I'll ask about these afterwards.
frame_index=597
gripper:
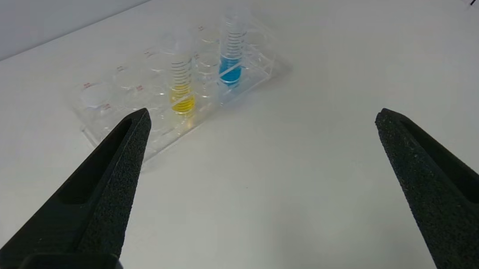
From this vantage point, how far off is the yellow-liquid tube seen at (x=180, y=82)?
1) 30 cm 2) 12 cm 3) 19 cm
1
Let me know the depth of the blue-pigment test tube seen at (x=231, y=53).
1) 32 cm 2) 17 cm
1
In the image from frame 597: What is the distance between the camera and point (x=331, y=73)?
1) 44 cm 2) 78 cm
1
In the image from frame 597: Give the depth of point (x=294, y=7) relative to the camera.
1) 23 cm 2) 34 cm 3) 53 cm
3
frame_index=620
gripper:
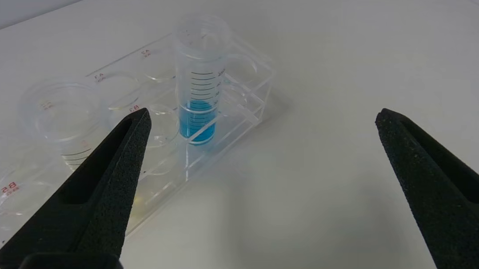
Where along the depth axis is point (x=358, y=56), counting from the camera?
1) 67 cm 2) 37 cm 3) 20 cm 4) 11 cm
2
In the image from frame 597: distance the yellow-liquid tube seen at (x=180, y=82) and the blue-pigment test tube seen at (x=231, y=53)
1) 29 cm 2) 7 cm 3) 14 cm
2
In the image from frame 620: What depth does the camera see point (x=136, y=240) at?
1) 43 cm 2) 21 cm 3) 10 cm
2
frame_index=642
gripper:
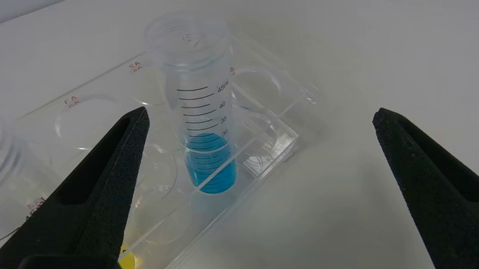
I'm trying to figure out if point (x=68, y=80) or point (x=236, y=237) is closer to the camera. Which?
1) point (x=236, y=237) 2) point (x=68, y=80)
1
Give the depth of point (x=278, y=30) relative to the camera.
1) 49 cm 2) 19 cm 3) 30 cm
3
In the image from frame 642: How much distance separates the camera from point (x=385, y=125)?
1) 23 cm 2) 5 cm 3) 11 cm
3
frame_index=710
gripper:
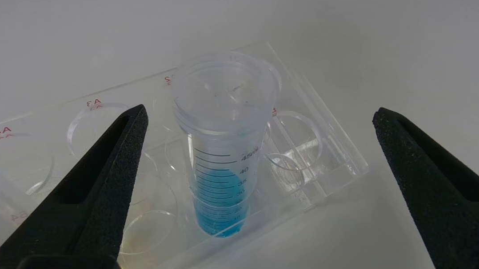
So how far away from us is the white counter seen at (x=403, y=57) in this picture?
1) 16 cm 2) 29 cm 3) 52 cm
2
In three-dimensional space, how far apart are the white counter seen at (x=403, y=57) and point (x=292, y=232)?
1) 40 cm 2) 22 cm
2
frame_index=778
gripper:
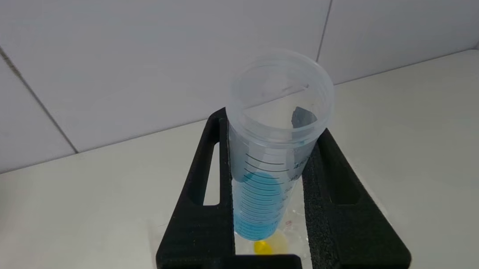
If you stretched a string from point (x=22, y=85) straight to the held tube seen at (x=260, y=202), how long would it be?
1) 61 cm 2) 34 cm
2
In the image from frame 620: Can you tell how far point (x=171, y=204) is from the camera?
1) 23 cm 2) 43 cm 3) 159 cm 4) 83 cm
1
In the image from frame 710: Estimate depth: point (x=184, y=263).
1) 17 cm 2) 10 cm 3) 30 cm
1
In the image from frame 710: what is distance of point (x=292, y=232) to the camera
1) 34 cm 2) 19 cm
2
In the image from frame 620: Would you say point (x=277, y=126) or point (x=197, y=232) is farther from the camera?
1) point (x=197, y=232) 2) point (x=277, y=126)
2
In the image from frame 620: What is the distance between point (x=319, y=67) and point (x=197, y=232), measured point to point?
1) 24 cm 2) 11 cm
1
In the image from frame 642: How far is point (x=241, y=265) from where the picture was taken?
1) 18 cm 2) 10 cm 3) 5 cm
1
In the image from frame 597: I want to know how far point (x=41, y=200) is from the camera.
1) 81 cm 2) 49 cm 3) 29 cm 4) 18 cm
3
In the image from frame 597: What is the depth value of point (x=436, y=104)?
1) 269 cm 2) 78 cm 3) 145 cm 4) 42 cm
4
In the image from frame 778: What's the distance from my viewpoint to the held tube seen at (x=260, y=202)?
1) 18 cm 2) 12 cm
2
